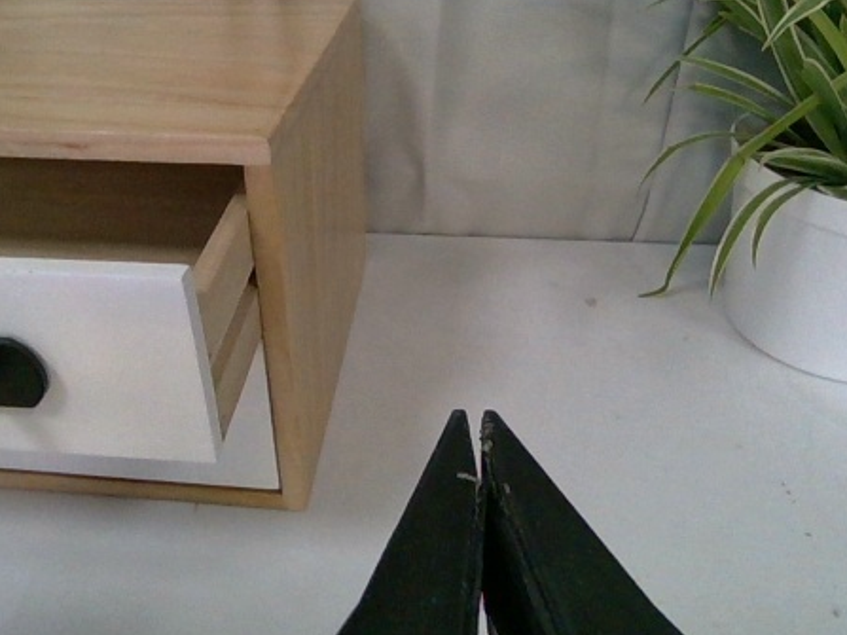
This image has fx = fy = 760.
How much approach distance remains between the fingertips and the drawer @ x=91, y=344? (Unit: inches) 4.6
Sideways move to line up with the drawer @ x=91, y=344, please. (Unit: inches) Positive means left. +4.1
